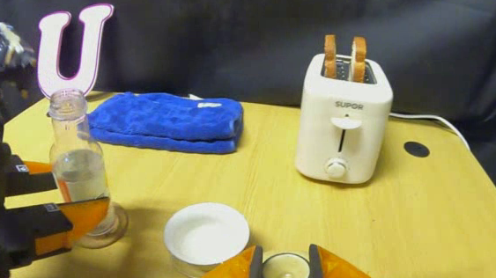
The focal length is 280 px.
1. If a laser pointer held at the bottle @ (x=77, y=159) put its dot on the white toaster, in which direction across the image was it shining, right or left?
right
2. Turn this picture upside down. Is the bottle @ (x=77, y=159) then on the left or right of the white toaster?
right
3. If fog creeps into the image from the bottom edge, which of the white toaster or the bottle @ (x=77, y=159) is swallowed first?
the bottle
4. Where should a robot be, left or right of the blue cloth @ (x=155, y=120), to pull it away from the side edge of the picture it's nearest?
right
